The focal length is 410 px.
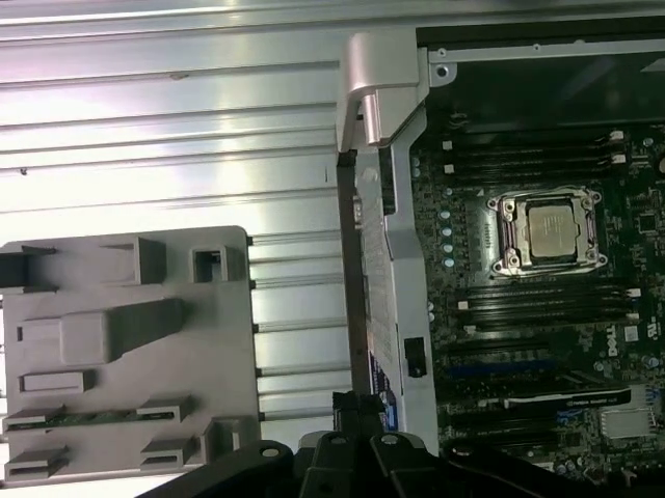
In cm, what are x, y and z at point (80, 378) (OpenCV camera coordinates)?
(-21.4, 10.5, 34.8)

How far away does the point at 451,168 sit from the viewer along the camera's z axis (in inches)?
13.48

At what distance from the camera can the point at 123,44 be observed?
1.237 ft

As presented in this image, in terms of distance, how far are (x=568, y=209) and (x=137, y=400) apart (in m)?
0.412

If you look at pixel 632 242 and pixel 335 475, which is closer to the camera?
pixel 335 475

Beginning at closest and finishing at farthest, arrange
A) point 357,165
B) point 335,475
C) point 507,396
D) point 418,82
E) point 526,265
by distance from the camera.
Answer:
point 335,475, point 418,82, point 507,396, point 357,165, point 526,265

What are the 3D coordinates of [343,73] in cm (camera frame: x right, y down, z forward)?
(0.7, -10.0, 22.6)

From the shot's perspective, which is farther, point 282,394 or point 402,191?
point 282,394

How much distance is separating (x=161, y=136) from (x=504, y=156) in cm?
30.9

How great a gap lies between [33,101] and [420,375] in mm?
413

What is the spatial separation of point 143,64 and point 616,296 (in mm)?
473

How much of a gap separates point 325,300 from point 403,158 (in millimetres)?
181

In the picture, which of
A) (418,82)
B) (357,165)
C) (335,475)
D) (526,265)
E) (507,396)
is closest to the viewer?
(335,475)

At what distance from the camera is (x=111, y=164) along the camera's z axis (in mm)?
373

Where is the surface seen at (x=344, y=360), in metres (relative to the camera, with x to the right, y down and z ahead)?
(0.012, 0.095, 0.370)

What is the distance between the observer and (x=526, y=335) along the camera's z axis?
1.167 ft

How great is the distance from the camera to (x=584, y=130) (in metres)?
0.361

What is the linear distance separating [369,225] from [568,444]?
267 millimetres

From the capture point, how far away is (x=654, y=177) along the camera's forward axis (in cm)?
36.4

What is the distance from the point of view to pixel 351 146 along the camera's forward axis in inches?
12.27

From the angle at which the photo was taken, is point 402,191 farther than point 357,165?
No

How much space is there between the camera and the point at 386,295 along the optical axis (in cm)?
23.4

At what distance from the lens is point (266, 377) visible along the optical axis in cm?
36.9
